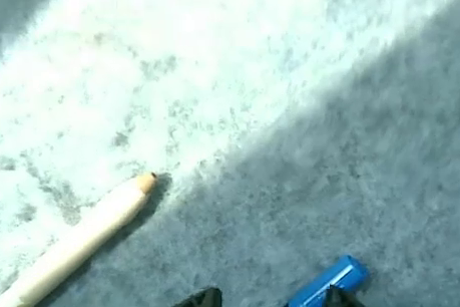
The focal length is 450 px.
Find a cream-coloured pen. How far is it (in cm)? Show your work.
Location: (52, 269)
Opposite edges: (25, 270), (49, 294)
Apparent span = √((49 − 25)² + (294 − 270)²) = 34 px
True span ≈ 1.2 cm
Depth = focal length × true span / apparent span = 450 × 1.2 / 34 = 15.9 cm
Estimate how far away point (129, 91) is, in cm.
14.5
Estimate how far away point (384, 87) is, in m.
0.130
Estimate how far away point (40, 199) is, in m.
0.161
